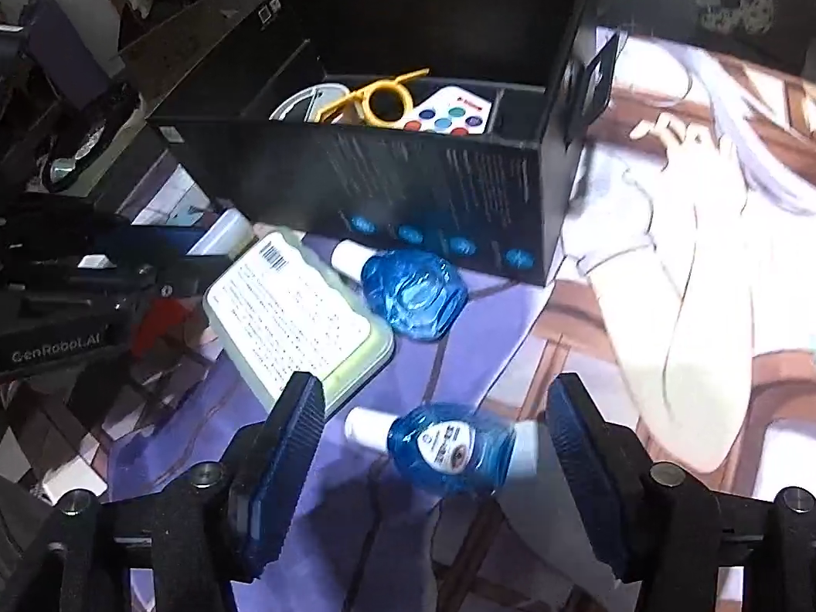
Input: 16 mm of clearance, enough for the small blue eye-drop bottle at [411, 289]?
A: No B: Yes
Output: A
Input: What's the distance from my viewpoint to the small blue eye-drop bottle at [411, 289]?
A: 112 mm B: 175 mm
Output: B
